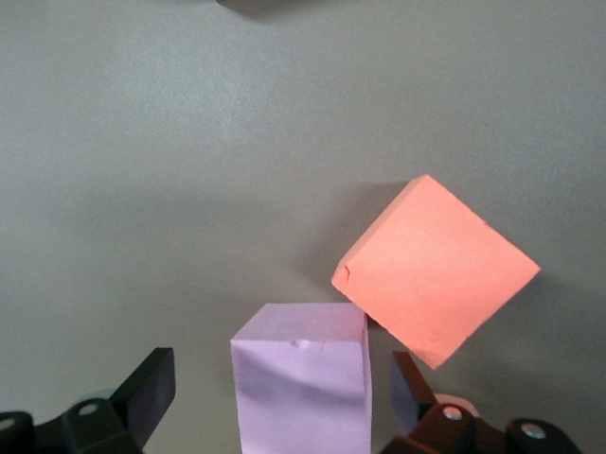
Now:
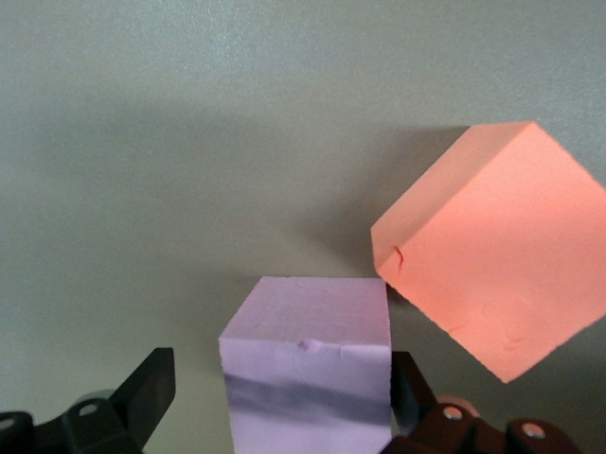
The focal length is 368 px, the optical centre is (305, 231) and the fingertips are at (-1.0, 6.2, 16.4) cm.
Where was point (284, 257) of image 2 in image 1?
[277, 287]
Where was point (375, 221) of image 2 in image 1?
[343, 255]
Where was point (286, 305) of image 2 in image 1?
[284, 320]
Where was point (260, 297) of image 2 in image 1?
[264, 316]
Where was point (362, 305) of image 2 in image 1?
[343, 319]
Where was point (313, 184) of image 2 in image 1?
[295, 228]
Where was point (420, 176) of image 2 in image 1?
[376, 219]
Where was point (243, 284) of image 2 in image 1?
[250, 309]
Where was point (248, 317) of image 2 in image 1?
[254, 328]
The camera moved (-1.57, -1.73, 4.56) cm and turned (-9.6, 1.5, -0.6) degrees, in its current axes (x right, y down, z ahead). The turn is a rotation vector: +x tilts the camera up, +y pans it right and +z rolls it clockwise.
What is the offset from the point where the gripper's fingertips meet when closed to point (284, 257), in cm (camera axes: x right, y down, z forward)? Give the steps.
Same point in image 1: (277, 287)
Lens distortion: small
Without the rotation = (277, 287) rotated by (9.6, -1.5, 0.6) degrees = (267, 225)
Disparity in y = 225 - 257 = -32 px
Pixels from centre = 225 - 231 = -6 px
Depth = (focal length × move down - pixels from centre × move ahead) / disparity = (368 × (-1.73) - (-6) × 4.56) / (-32) = (-636.64 - (-27.36)) / (-32) = -609.28 / (-32) = 19.0 cm
Right of the camera = (x - centre x) × depth / focal length = (284 - 305) × 19.0 / 368 = -1.1 cm
Down from the camera = (y - centre y) × depth / focal length = (257 - 231) × 19.0 / 368 = 1.3 cm
From the fingertips = (right, down, depth) - fingertips = (-1.1, 1.3, 19.0) - (-1.0, 6.2, 16.4) = (-0.1, -4.9, 2.6) cm
Would closing now pinch that exact spot? no
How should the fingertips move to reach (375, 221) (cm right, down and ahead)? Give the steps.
Same point in image 1: (343, 255)
Lens distortion: small
Without the rotation = (343, 255) rotated by (9.6, -1.5, 0.6) degrees = (333, 194)
Disparity in x = 333 - 375 = -42 px
Pixels from centre = 333 - 305 = 28 px
Depth = (focal length × move right - pixels from centre × move ahead) / disparity = (368 × (-1.57) - 28 × 4.56) / (-42) = (-577.76 - 127.68) / (-42) = -705.44 / (-42) = 16.8 cm
Right of the camera = (x - centre x) × depth / focal length = (375 - 305) × 16.8 / 368 = 3.2 cm
Down from the camera = (y - centre y) × depth / focal length = (221 - 231) × 16.8 / 368 = -0.5 cm
From the fingertips = (right, down, depth) - fingertips = (3.2, -0.5, 16.8) - (-1.0, 6.2, 16.4) = (4.2, -6.7, 0.4) cm
Would closing now pinch that exact spot? no
